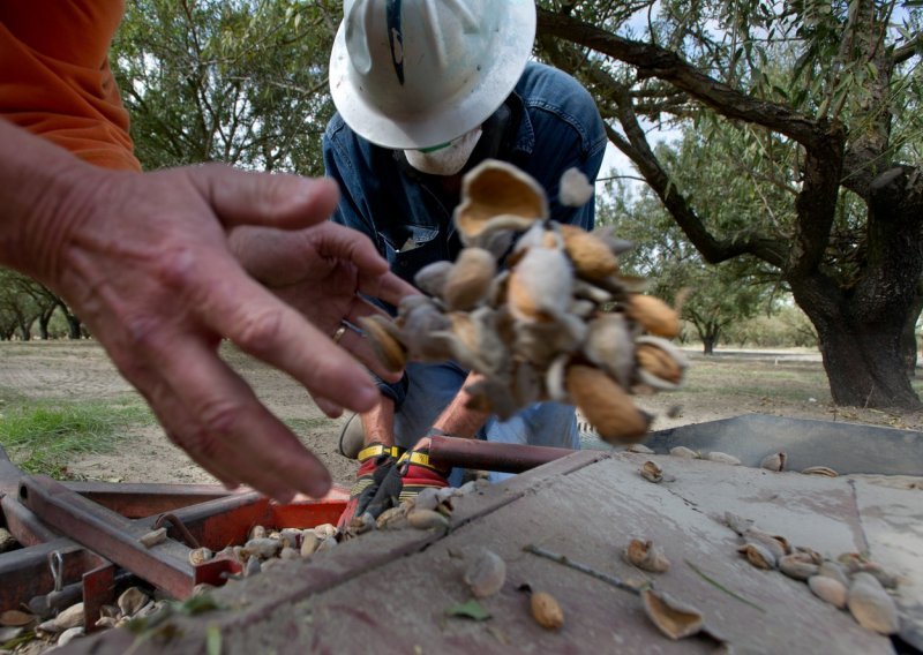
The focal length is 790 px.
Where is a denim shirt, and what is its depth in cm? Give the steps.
Pixel: (434, 198)
Edges: (342, 224), (600, 118)
Size in the image = √((600 - 342)² + (224 - 118)²) = 279 px
Actual size ≈ 42.2 cm
Depth = focal length · actual size / size in the image = 790 · 42.2 / 279 = 119.5 cm
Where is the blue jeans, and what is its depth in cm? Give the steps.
Pixel: (510, 431)
Edges: (404, 401), (579, 438)
Size in the image = √((579 - 404)² + (438 - 401)²) = 179 px
Actual size ≈ 30.4 cm
Depth = focal length · actual size / size in the image = 790 · 30.4 / 179 = 134.2 cm
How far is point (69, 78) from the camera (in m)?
0.884
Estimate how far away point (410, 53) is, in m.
0.921
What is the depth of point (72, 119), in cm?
87.7
